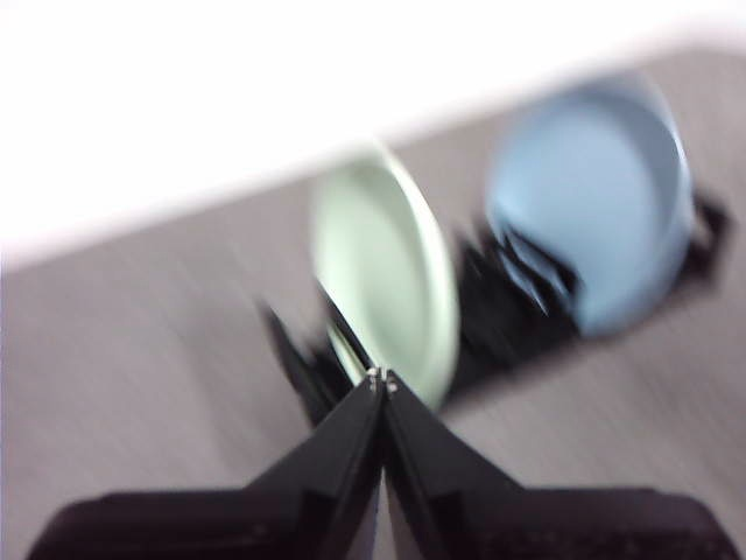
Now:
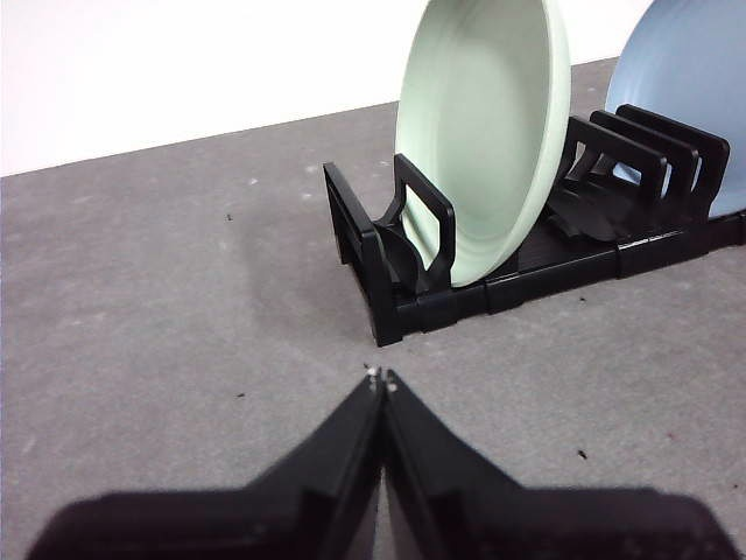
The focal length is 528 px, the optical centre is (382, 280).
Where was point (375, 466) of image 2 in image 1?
on the gripper
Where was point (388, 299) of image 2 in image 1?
hidden
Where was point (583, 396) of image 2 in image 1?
hidden
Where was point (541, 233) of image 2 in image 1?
hidden
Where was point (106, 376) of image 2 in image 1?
hidden
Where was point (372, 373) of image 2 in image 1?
on the gripper
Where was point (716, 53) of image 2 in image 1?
[569, 174]
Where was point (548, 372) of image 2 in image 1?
hidden
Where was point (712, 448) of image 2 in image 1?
hidden
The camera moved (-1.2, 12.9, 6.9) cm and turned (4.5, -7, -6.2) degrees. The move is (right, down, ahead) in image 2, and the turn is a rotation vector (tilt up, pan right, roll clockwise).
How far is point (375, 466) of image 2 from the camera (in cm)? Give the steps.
Same point in image 1: it moves with the camera, so can't triangulate
Estimated depth ≈ 11.1 cm
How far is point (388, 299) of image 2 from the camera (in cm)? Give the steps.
Same point in image 1: hidden, so can't triangulate
Estimated depth ≈ 31.6 cm
